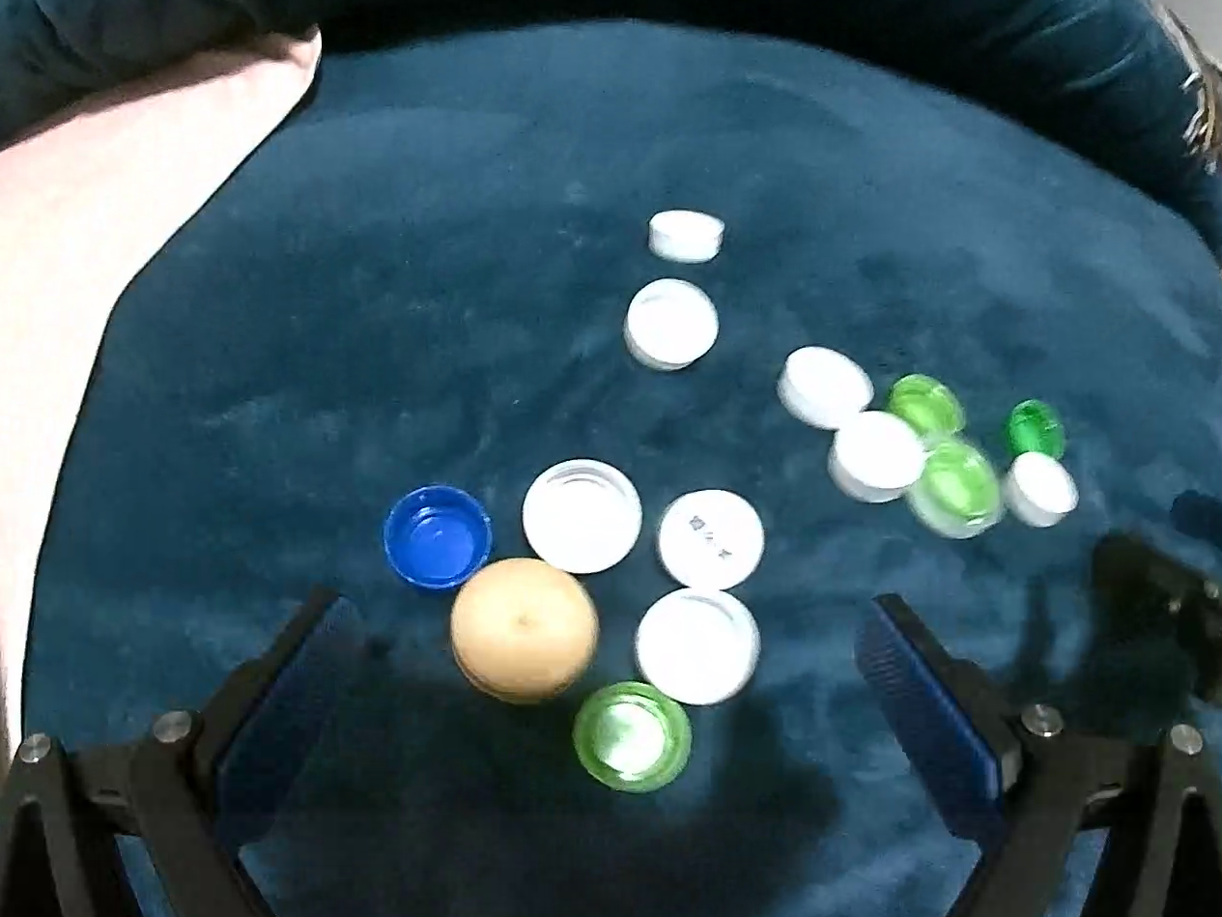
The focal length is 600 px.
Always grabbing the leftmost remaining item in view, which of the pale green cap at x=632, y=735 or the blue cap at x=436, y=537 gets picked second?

the pale green cap

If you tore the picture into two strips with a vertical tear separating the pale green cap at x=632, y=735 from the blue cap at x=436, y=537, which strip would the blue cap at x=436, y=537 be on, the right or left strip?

left

